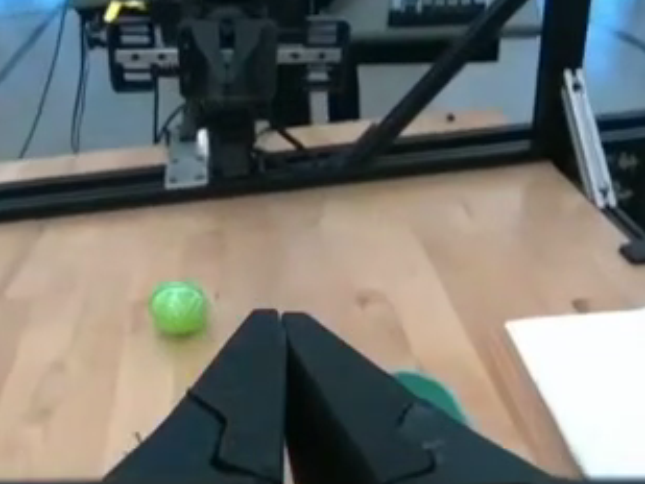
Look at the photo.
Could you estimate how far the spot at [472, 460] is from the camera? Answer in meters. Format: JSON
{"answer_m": 0.065}
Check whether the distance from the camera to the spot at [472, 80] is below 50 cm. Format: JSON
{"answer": false}
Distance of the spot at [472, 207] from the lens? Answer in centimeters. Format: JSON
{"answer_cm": 73.8}
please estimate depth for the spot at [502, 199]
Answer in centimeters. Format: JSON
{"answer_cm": 74.8}
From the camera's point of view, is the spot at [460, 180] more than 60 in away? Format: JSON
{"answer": false}
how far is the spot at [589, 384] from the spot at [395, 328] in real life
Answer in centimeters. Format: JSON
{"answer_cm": 14.7}
